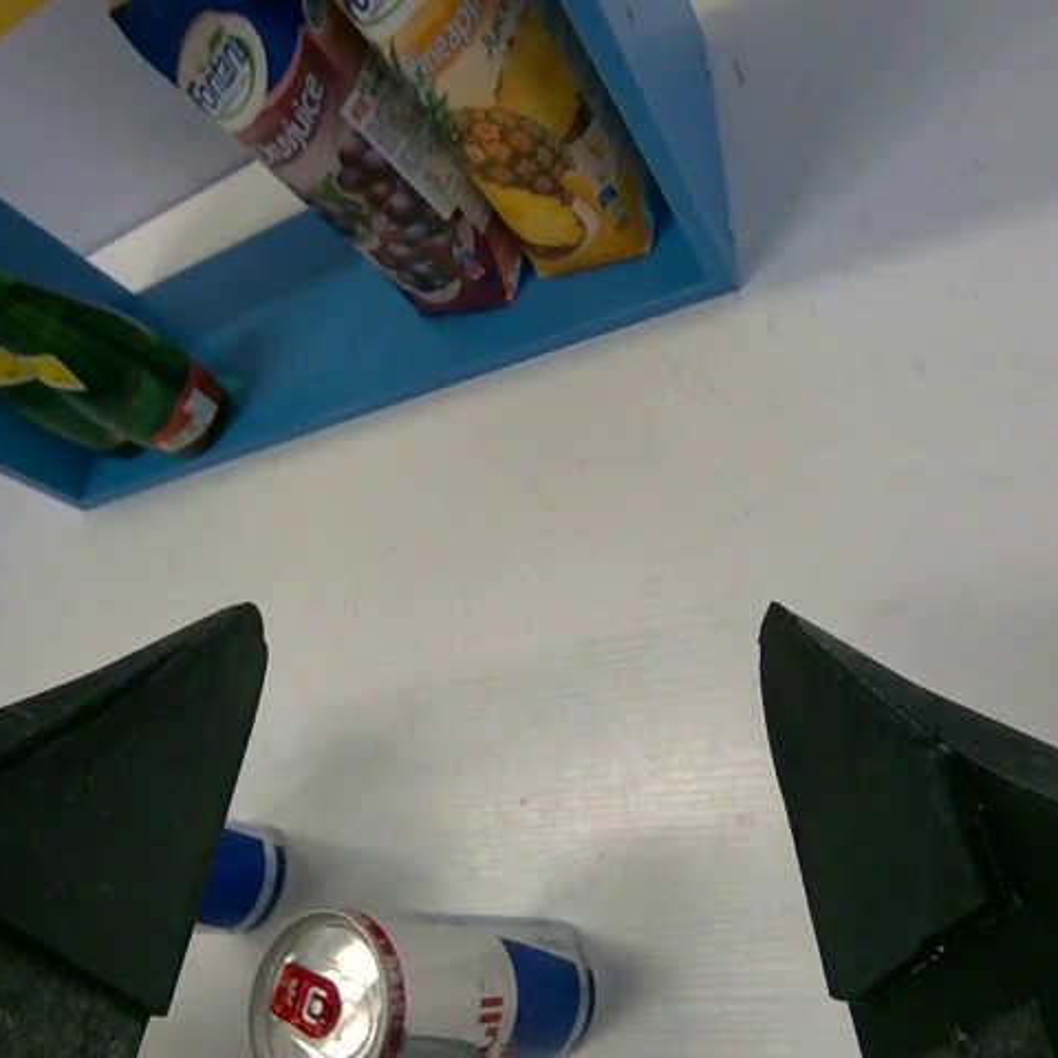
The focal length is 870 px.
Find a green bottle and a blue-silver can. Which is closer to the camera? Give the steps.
Green bottle: pixel (131, 380), depth ≈ 52.7 cm
Blue-silver can: pixel (247, 865), depth ≈ 41.1 cm
Compare the depths: 41.1 < 52.7
Answer: blue-silver can
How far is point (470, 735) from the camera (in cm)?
40.9
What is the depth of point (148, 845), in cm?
10.8
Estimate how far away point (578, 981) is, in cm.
32.3
